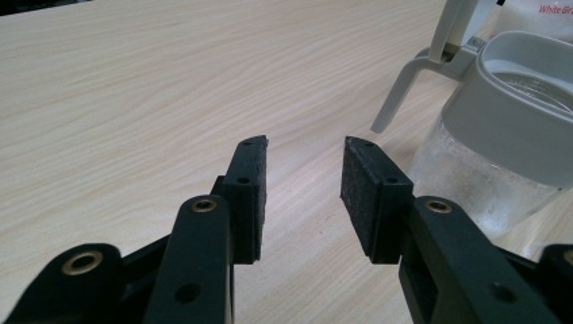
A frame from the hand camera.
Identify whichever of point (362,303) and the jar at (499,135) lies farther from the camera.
point (362,303)
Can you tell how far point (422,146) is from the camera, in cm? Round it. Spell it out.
nineteen centimetres
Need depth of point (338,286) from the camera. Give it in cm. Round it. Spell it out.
seventeen centimetres
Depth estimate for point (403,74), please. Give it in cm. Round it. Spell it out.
eighteen centimetres
